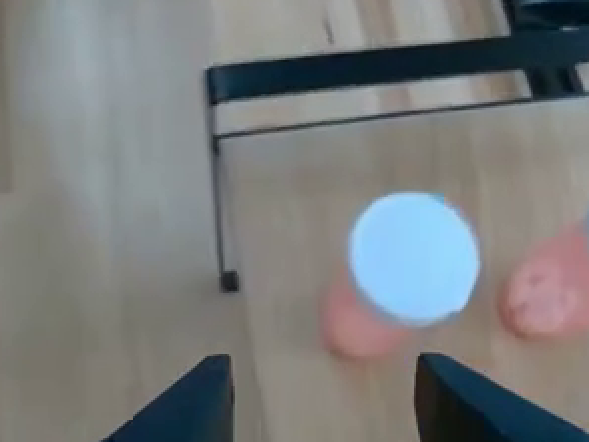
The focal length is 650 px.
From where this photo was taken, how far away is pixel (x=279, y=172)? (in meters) Roughly 0.199 meters.
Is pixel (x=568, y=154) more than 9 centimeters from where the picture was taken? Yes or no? yes
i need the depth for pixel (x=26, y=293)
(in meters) It's 0.322 meters away.
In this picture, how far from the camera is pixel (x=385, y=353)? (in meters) It's about 0.179 meters away.
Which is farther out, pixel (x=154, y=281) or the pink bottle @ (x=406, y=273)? Pixel (x=154, y=281) is the more distant one.
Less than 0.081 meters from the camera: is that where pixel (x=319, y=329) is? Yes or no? no
